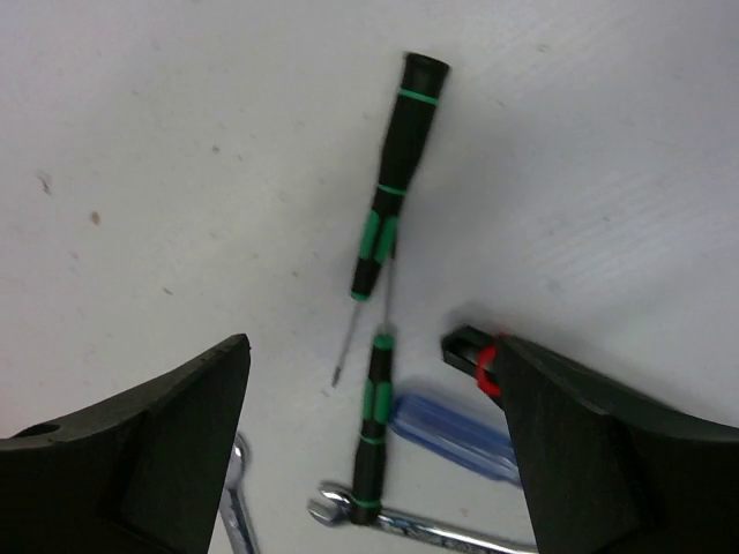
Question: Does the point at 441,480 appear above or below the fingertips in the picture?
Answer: below

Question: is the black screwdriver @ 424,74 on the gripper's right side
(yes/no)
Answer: yes

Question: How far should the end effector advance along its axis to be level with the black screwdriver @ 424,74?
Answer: 0.084 m

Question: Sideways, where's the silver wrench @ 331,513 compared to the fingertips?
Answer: 0.021 m left

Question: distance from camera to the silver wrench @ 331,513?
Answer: 0.242 m

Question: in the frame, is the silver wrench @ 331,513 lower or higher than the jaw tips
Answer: lower

